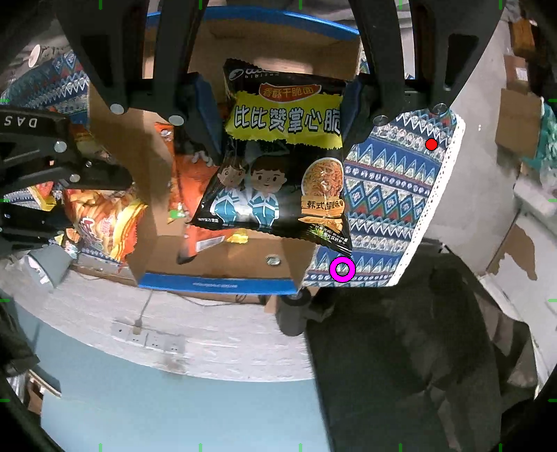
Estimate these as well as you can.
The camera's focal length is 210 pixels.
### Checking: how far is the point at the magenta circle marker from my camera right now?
38.6 centimeters

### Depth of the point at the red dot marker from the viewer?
28.2 centimeters

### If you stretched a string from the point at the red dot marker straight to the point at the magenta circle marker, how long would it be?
28.4 centimeters

